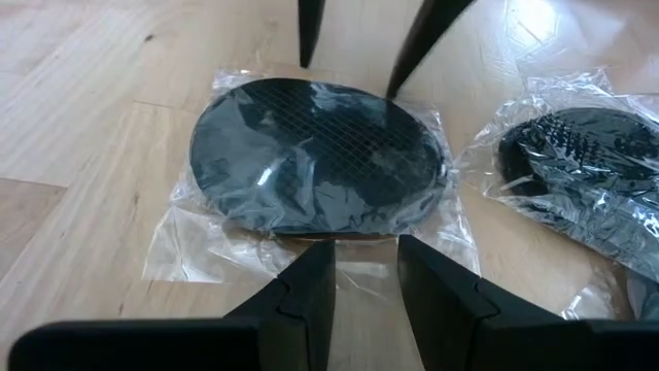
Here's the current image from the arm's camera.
Looking at this photo, would you say the point at column 373, row 322 is nearer to the camera than the point at column 436, row 235? Return a boolean.
True
Looking at this photo, would you say the point at column 575, row 119 is nearer to the camera than the point at column 311, row 147? Return a boolean.
False
distance camera the point at column 159, row 259
(in inches)
4.6 in.
